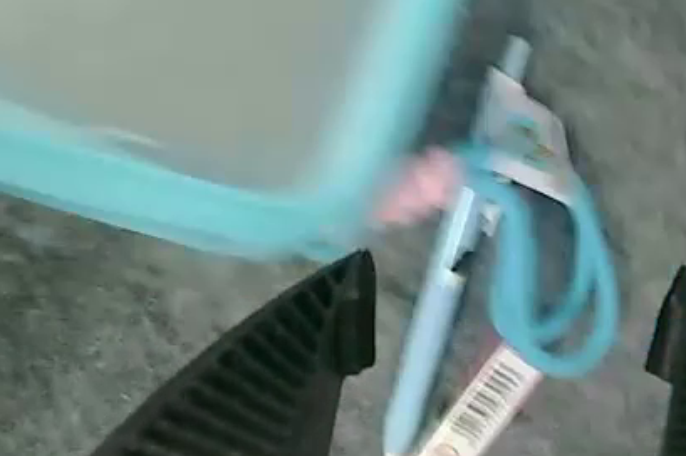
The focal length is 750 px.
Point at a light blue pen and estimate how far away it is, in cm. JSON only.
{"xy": [443, 290], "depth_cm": 23.5}
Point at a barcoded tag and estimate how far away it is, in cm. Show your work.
Location: (505, 379)
Opposite edges: (450, 410), (492, 442)
Apparent span = √((492 − 450)² + (442 − 410)²) = 53 px
Real span ≈ 1.8 cm
Depth = focal length × real span ÷ apparent span = 750 × 1.8 ÷ 53 = 25.5 cm
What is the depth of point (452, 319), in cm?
23.7
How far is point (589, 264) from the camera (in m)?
0.232
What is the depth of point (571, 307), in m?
0.235
